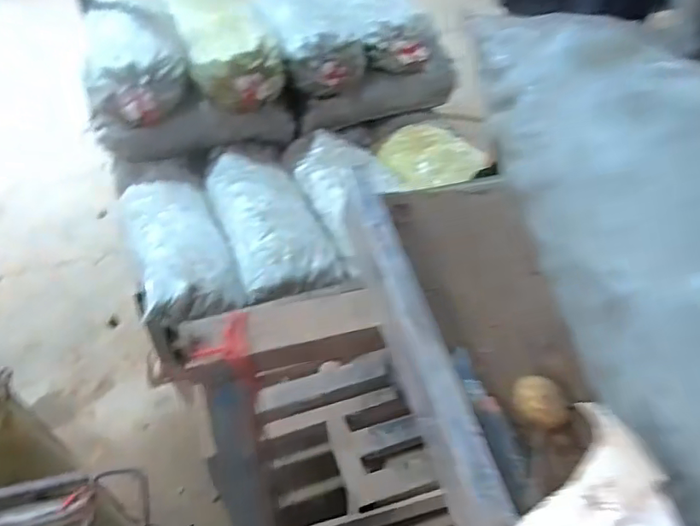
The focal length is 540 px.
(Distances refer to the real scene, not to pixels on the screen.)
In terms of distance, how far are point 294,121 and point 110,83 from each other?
582mm

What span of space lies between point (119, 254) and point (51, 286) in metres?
0.25

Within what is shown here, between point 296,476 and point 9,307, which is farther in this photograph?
point 9,307

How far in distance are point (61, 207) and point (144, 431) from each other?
1139 millimetres

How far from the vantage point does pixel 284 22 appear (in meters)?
1.85

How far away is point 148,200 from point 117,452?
2.379 ft

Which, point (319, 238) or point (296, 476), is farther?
point (319, 238)

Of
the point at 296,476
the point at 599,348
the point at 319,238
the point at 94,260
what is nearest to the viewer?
the point at 599,348

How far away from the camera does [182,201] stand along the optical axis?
1662 millimetres

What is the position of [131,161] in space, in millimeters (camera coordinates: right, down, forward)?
(-723, -334, 1779)

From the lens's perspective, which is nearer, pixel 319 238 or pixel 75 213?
pixel 319 238

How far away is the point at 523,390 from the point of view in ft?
1.60

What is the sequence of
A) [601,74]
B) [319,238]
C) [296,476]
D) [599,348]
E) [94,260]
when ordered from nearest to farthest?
[599,348], [601,74], [296,476], [319,238], [94,260]

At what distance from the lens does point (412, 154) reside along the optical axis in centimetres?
180.3

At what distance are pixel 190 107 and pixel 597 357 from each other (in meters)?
1.57

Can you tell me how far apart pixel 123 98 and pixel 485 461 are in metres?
1.56

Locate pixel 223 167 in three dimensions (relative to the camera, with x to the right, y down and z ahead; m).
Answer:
(-0.400, -0.300, 1.701)

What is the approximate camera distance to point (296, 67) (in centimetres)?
177.4

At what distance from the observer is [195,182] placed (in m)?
1.72

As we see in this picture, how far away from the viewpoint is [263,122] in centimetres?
181.9

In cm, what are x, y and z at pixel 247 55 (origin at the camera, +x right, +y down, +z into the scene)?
(-31.9, -64.5, 167.2)

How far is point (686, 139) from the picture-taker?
1.461ft

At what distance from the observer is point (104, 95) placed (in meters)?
1.61
